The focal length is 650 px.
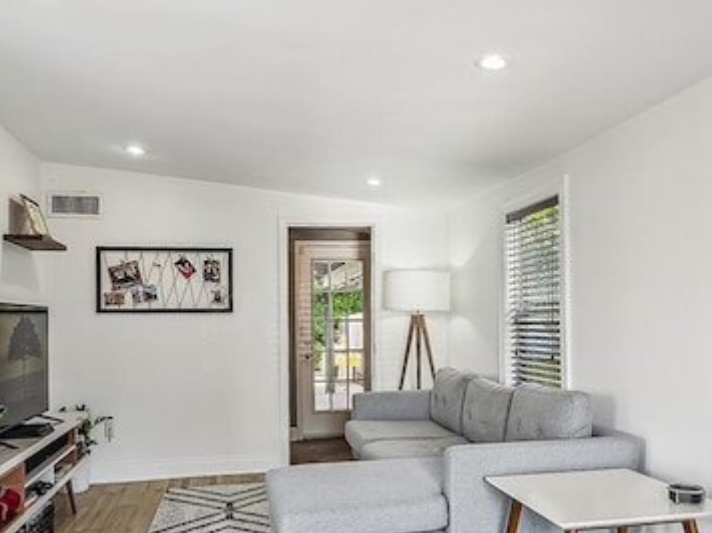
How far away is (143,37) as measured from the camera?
8.54 feet

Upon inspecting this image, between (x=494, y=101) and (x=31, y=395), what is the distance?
3.07 meters

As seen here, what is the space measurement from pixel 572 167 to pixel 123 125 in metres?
2.61

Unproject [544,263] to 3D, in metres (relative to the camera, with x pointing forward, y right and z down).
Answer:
(4.01, 1.17, -0.01)

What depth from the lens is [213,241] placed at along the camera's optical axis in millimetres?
5291

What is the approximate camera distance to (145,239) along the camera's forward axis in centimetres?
518

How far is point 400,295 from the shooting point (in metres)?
5.27

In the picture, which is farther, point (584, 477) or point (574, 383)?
point (574, 383)

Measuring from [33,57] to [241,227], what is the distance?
2.53 meters

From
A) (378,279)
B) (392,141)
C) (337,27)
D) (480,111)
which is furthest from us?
(378,279)

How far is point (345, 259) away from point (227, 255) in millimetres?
1343

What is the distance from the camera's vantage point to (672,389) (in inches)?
109

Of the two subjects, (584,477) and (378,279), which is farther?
(378,279)

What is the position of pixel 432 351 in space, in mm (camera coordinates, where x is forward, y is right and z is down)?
(5667, 674, 759)

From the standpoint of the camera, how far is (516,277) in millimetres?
4408

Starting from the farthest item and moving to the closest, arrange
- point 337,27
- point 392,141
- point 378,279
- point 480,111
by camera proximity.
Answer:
point 378,279
point 392,141
point 480,111
point 337,27

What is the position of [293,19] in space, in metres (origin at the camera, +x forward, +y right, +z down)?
(2.34, -0.22, -0.86)

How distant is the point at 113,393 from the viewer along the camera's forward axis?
5048 millimetres

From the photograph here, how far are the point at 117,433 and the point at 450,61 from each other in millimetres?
3924

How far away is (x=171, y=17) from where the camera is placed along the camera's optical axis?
2.40 metres

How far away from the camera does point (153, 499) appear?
446 cm

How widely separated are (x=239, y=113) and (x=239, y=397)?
2602 millimetres

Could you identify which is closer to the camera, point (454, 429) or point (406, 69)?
point (406, 69)
